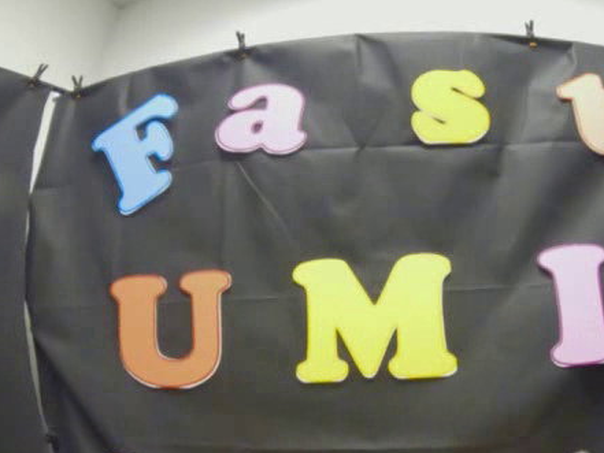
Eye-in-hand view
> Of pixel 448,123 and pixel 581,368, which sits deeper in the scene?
pixel 448,123
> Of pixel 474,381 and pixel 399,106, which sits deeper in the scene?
pixel 399,106
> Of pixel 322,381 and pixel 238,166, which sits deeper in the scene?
pixel 238,166
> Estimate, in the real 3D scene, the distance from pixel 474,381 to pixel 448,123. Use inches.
roughly 28.5 inches
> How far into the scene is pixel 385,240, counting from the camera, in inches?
roughly 39.6 inches
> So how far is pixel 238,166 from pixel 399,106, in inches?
roughly 17.5 inches
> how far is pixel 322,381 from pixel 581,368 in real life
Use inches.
roughly 23.2 inches
